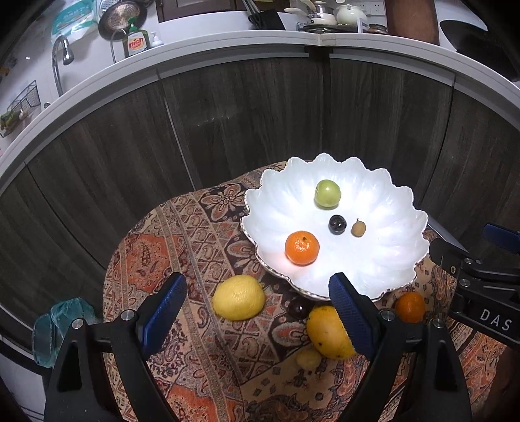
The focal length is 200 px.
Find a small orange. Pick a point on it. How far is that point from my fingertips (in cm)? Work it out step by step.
Where the fingertips would meet: at (257, 272), depth ~ 13.1 cm
Small orange: at (302, 246), depth ~ 25.5 cm
Ahead = object depth - fingertip depth = 25.5 - 13.1 = 12.4 cm
Right of the fingertips ~ 5.8 cm
Down from the fingertips ~ 0.0 cm
Total distance = sqrt(ahead**2 + right**2 + down**2) = sqrt(12.4**2 + 5.8**2 + 0.0**2) = 13.7 cm
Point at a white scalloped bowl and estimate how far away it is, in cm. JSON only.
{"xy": [378, 261], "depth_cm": 25.5}
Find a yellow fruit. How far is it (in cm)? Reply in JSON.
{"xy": [239, 298], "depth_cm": 20.8}
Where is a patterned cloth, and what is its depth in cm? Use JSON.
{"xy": [215, 368], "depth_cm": 18.6}
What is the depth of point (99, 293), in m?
0.537
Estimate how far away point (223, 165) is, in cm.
52.1
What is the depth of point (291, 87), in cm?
45.6
